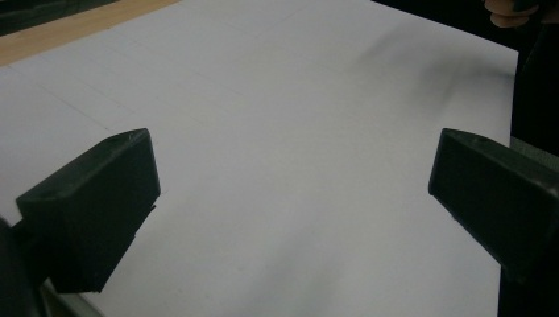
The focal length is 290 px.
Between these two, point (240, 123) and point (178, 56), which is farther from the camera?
point (178, 56)

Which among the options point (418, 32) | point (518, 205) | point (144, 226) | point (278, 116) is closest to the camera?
point (518, 205)

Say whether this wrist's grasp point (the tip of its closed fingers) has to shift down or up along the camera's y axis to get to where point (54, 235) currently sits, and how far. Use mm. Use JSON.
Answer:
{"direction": "down", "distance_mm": 20}

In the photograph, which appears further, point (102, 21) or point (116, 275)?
point (102, 21)

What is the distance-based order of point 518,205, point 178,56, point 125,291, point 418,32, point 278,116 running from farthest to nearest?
point 418,32 > point 178,56 > point 278,116 > point 125,291 > point 518,205

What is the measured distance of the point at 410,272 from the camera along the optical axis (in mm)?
212

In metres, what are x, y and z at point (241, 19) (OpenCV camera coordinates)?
(-0.059, -0.216, 0.441)

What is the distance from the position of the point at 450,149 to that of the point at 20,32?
1.697 feet

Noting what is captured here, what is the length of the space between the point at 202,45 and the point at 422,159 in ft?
0.99

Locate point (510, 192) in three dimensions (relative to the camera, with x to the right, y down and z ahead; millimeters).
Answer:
(52, 8, 64)

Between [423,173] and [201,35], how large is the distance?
0.33 m

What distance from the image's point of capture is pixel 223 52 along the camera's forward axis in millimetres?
373

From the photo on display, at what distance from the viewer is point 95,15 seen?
42.8cm

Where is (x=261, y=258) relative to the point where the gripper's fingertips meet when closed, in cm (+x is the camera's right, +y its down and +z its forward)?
(-1.8, 7.6, 9.7)

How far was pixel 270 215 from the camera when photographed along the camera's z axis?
228 millimetres

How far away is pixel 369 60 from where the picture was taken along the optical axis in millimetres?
409

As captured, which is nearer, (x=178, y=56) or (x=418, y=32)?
(x=178, y=56)

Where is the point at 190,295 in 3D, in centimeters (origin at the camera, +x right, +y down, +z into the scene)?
(-5.8, 8.8, 18.4)

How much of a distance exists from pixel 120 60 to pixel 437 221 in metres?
0.38

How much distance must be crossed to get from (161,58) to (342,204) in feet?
0.90

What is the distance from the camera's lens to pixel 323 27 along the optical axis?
460 mm

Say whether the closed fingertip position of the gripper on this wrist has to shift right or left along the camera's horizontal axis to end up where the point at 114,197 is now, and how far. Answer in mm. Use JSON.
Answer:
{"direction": "left", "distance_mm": 44}

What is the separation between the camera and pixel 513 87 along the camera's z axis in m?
0.43

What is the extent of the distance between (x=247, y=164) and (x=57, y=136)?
0.557 feet

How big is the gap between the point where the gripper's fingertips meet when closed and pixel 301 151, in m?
0.17

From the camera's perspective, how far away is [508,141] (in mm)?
327

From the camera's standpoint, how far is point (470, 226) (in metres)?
0.07
